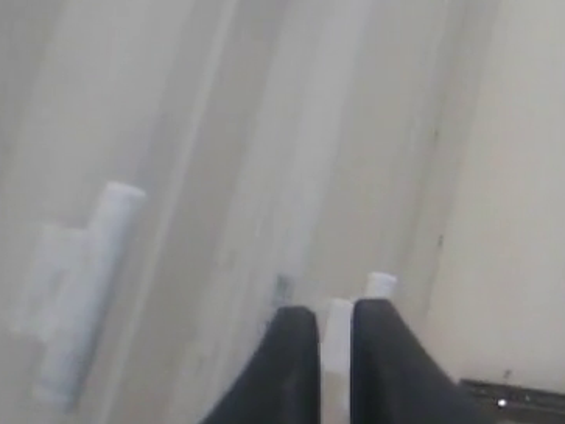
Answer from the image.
Relative to the camera, the point at [497, 130] sits at a depth of 7.6 inches.
The camera is separated from the point at [470, 83] by 7.9 inches.
The 3D distance between the point at [431, 268] and the point at [522, 75] comes to 2.2 inches.
Measured point to point, the point at [470, 83] and the point at [526, 415] are 3.4 inches apart.
